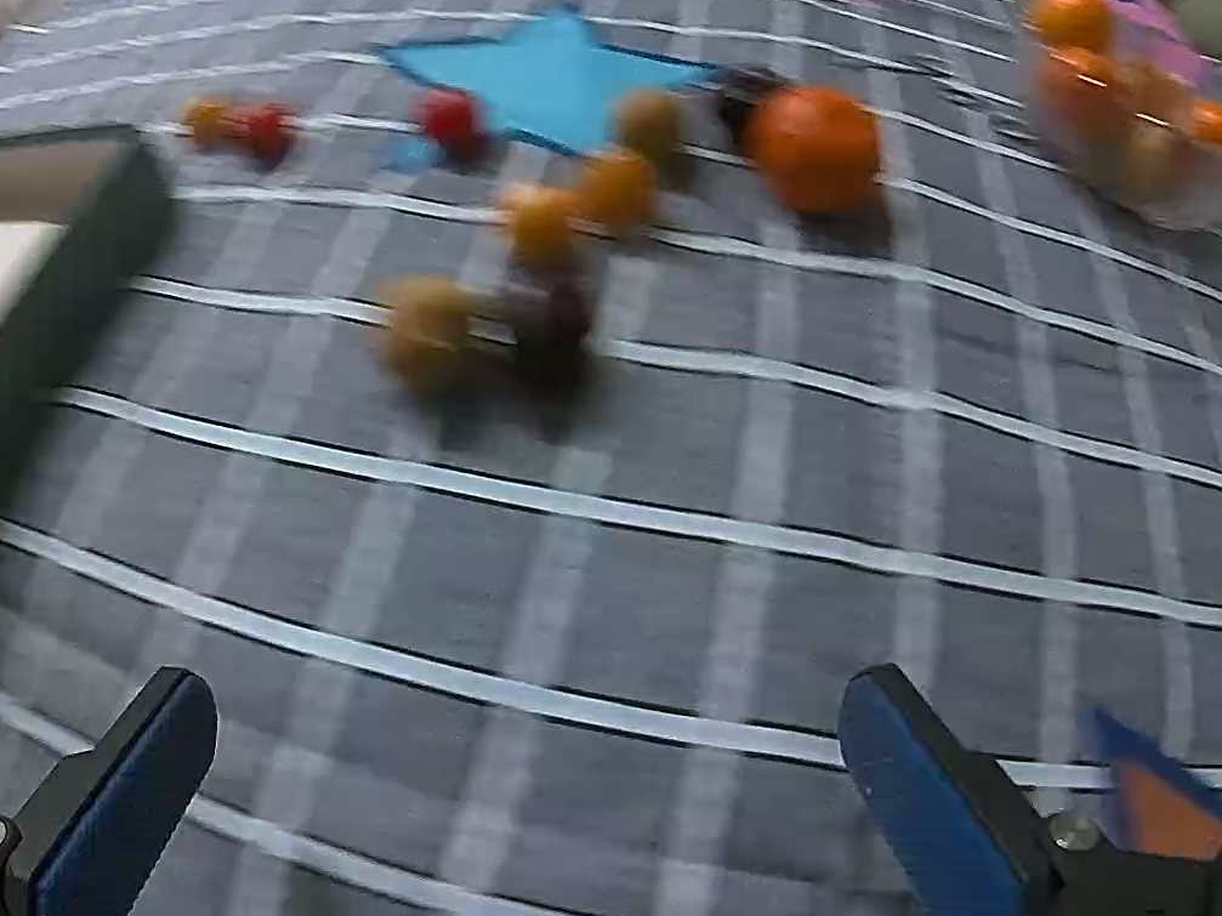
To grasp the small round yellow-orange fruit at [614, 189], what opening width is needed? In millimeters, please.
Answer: 22
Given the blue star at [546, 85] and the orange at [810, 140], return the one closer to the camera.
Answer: orange
